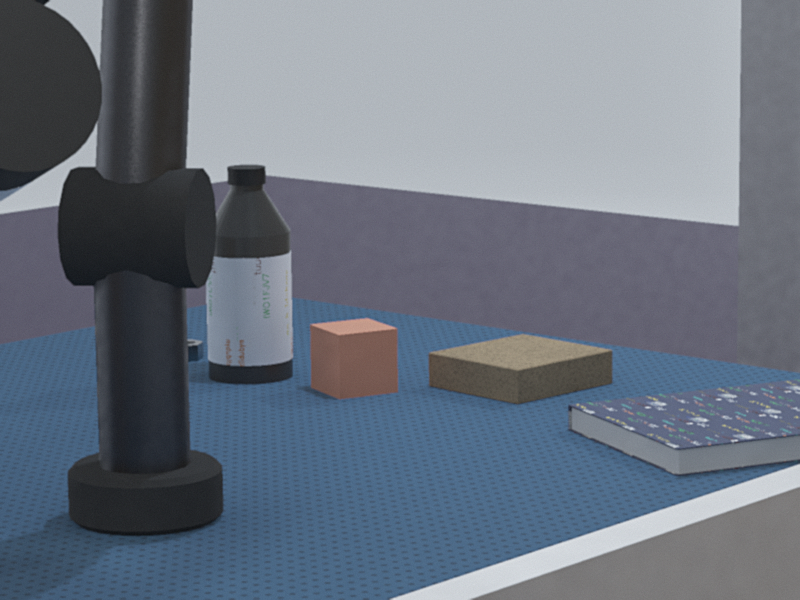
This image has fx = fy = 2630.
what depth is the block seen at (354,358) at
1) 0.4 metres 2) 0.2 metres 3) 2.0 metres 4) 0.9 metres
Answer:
3) 2.0 metres
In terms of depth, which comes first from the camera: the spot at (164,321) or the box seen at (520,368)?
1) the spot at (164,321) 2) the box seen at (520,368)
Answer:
1) the spot at (164,321)
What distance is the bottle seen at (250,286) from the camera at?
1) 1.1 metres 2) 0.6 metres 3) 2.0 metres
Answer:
3) 2.0 metres
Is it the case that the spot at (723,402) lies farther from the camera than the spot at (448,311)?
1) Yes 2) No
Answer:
2) No
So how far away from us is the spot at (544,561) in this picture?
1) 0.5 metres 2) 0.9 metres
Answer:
2) 0.9 metres
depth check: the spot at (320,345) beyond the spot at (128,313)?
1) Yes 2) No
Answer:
1) Yes
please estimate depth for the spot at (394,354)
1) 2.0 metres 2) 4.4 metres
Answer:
1) 2.0 metres
